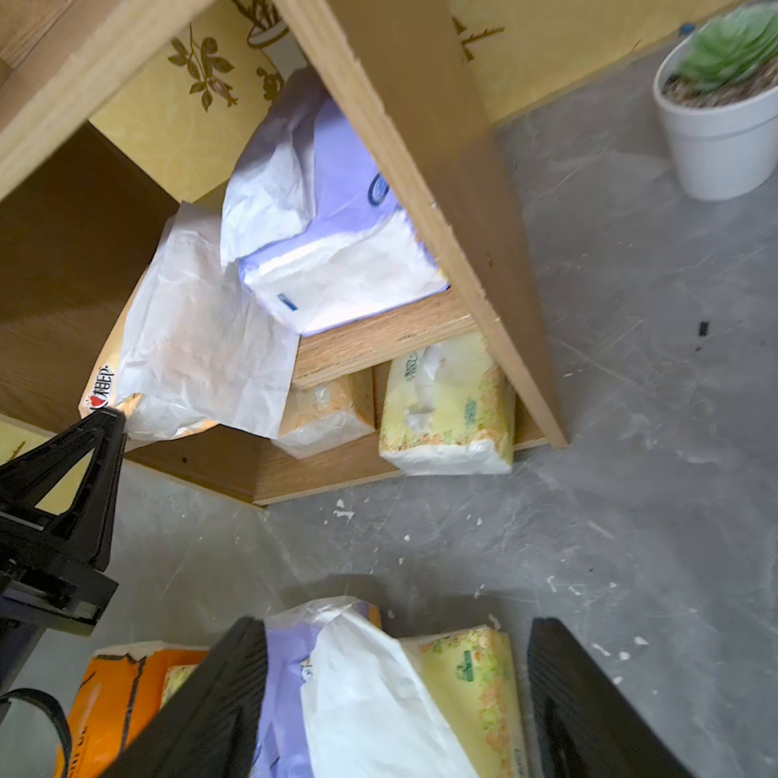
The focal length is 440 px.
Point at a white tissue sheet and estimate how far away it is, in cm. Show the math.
Pixel: (209, 354)
Edges: (128, 313), (297, 348)
Span in the image = √((297 - 128)² + (348 - 313)²) = 173 px
True span ≈ 9.9 cm
Distance = focal length × true span / span in the image = 440 × 9.9 / 173 = 25.2 cm
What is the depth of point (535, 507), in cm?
32.4
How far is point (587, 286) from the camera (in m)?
0.38
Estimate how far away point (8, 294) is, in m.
0.30
